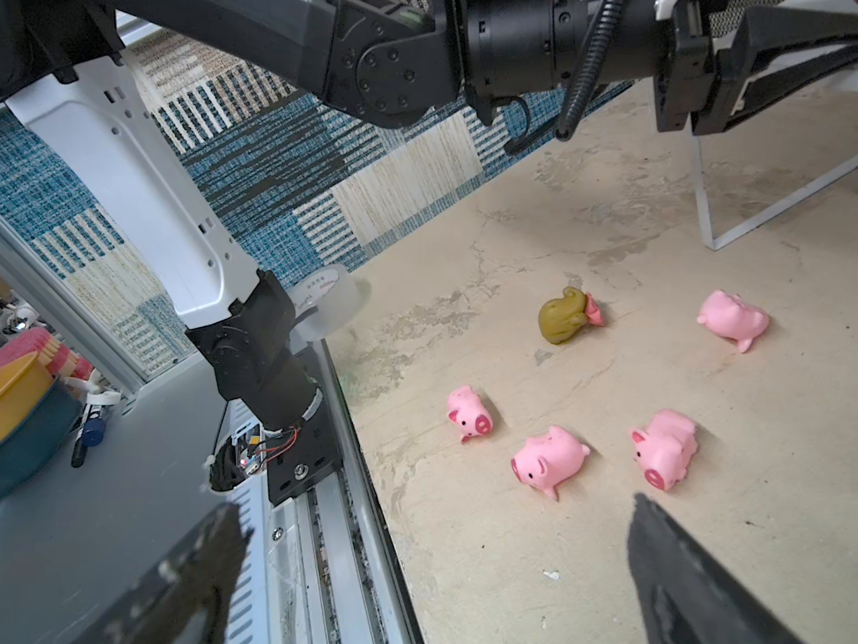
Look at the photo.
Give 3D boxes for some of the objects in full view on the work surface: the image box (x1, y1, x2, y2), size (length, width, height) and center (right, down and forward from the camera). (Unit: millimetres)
- pink pig toy: [511, 425, 590, 501], [45, 23, 29], [83, 87, 313] mm
- pink pig toy: [697, 289, 770, 353], [40, 20, 38], [214, 2, 318] mm
- pink pig toy: [447, 385, 492, 443], [33, 26, 28], [34, 70, 373] mm

